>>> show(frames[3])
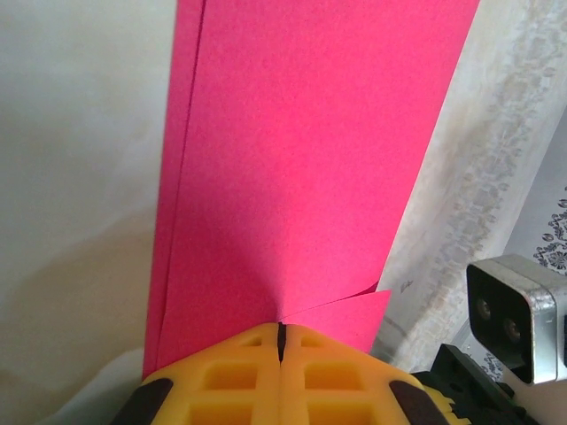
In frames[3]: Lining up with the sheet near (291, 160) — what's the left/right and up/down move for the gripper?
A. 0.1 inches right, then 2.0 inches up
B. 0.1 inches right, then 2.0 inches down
A.
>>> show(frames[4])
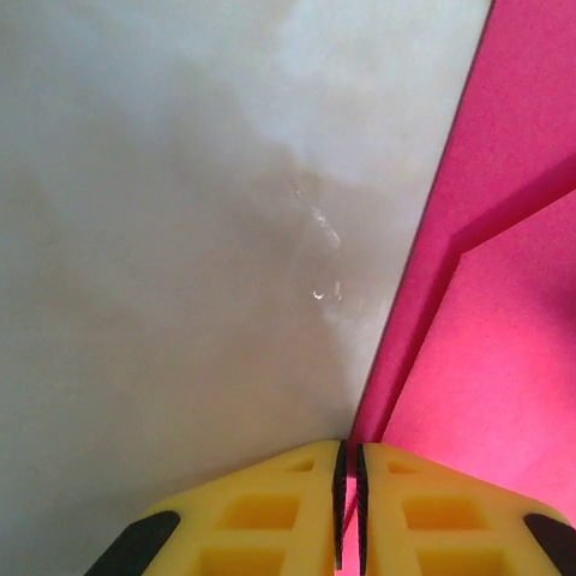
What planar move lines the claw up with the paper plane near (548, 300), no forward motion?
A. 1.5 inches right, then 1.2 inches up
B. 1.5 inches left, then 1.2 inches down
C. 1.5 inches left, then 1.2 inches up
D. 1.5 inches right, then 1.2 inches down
A.
